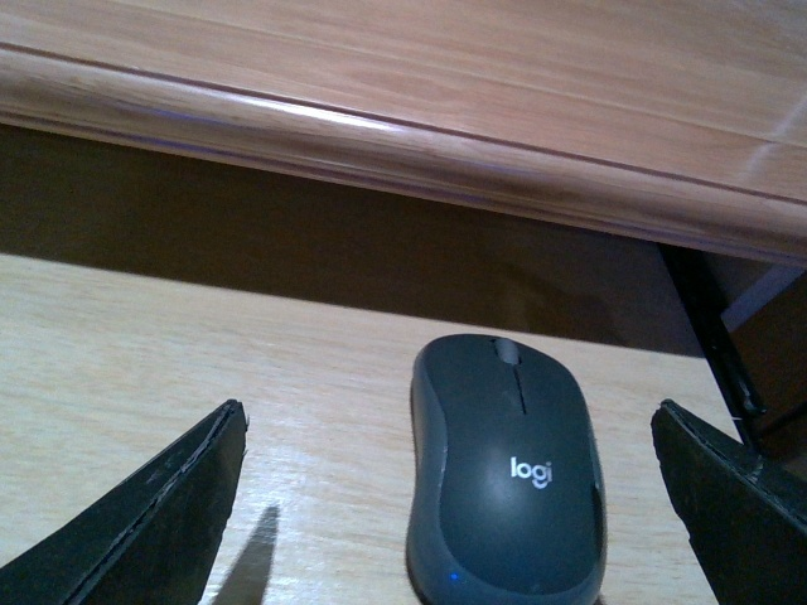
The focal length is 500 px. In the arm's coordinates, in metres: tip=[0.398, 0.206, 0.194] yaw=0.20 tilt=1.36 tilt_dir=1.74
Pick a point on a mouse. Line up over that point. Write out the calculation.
Mouse: pixel (508, 473)
Where the gripper would land: (405, 526)
Error right in the image ≈ 0.024 m
Error up in the image ≈ 0.008 m
Image right, in the arm's axes = (cos(yaw), sin(yaw)) = (cos(0.20), sin(0.20)) = (0.980, 0.199)
Image up, in the arm's axes = (-sin(yaw), cos(yaw)) = (-0.199, 0.980)
Move = error right · image right + error up · image up = 0.024 · (0.980, 0.199) + 0.008 · (-0.199, 0.980) = (0.022, 0.013) m
Goal = tip + move = (0.398, 0.206) + (0.022, 0.013) = (0.420, 0.219) m
Length of the move = √(0.022² + 0.013²) = 0.026 m
Lined up before the move (within 0.02 m)? 0.026 ≥ 0.02, so no
